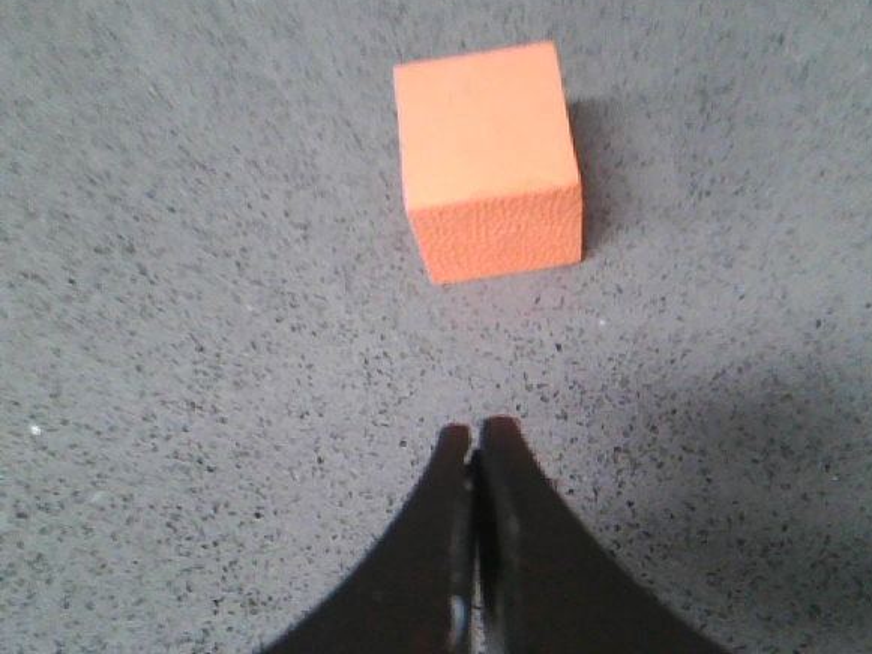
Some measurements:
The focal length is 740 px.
### the orange cube less than 0.07 metres from the end effector fingertips
Yes or no?
No.

